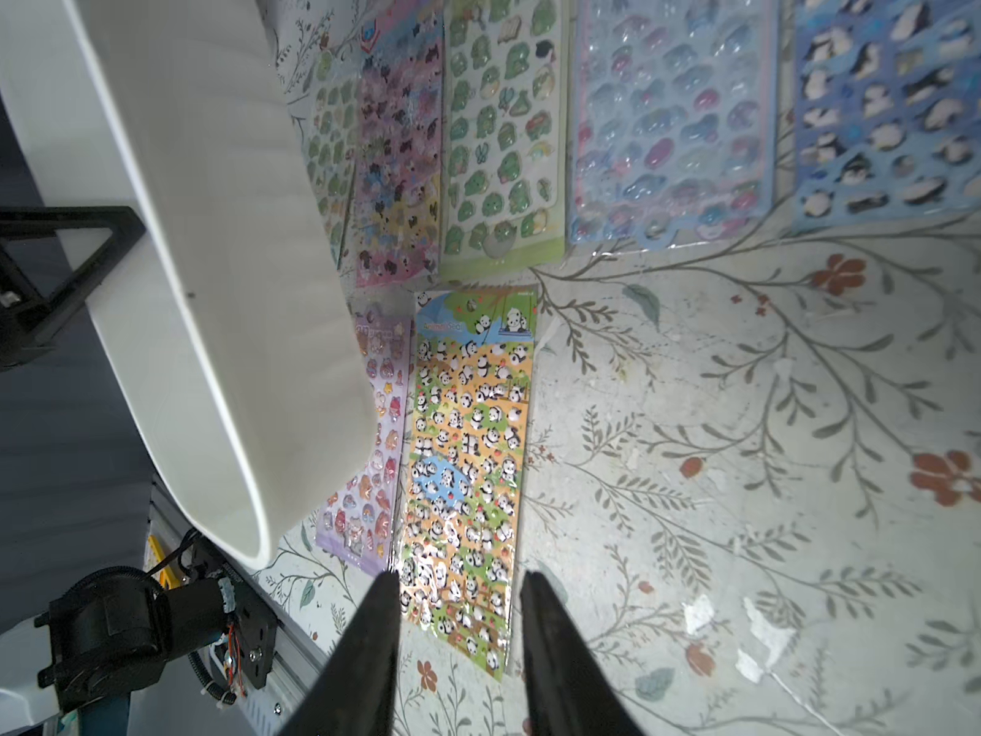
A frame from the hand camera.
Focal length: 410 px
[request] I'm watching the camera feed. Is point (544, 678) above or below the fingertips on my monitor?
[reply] below
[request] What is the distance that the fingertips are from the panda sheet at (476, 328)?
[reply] 7.6 in
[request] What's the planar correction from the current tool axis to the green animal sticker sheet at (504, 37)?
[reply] 1.0 in to the right / 5.7 in up
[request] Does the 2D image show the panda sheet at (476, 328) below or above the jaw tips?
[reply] above
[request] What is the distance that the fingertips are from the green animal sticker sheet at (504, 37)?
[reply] 12.1 in
